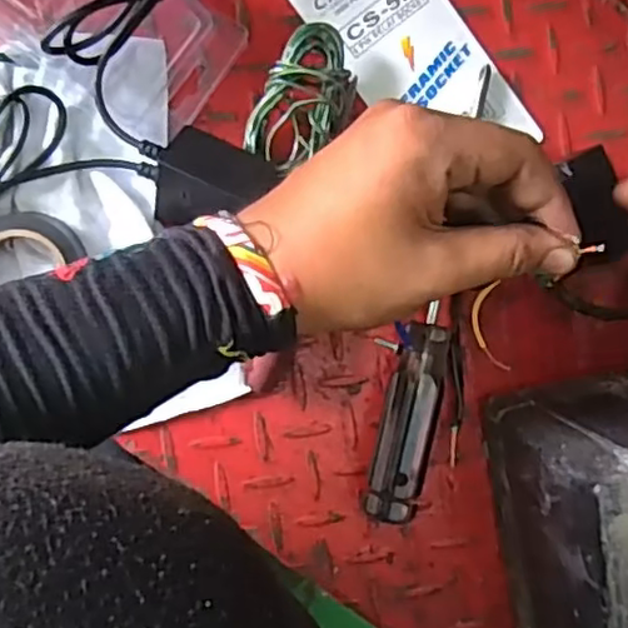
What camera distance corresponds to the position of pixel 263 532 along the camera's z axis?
1.330ft

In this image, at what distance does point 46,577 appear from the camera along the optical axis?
0.366 ft

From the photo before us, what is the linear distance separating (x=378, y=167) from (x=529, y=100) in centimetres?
18.6

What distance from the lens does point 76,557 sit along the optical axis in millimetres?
117

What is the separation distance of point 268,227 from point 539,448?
0.561 feet

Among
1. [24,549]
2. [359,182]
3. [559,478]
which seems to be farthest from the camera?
[559,478]

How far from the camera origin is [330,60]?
0.378 metres

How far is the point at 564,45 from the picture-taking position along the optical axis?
42.2 centimetres

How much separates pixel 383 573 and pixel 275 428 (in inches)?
3.90

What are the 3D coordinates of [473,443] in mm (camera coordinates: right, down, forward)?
(86, 70, 423)

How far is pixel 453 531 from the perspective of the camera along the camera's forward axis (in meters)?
0.426

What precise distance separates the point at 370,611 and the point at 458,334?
0.156m

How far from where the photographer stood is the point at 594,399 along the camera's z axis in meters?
0.387

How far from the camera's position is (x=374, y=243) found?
27.6 centimetres

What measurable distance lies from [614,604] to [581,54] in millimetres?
282

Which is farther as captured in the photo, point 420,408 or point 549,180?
point 420,408

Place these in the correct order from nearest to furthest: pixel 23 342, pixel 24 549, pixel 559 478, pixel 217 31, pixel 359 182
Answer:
1. pixel 24 549
2. pixel 23 342
3. pixel 359 182
4. pixel 559 478
5. pixel 217 31

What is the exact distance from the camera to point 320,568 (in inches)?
16.17

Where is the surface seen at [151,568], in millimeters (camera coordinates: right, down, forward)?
(-26, 40, 122)

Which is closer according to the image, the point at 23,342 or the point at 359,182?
the point at 23,342

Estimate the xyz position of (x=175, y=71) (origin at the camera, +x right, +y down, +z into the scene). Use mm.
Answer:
(-70, -122, 381)

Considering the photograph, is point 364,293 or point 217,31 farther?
point 217,31

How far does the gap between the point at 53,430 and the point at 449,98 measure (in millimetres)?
270
